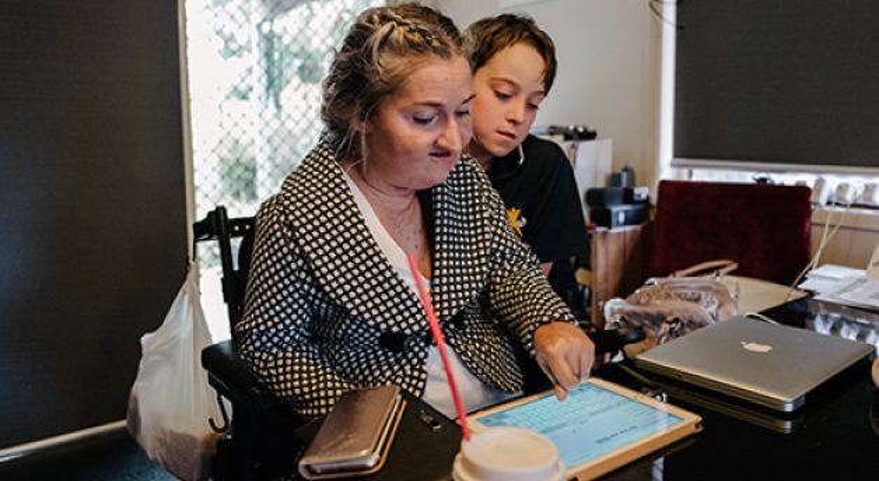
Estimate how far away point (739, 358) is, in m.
0.969
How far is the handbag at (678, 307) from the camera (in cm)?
202.9
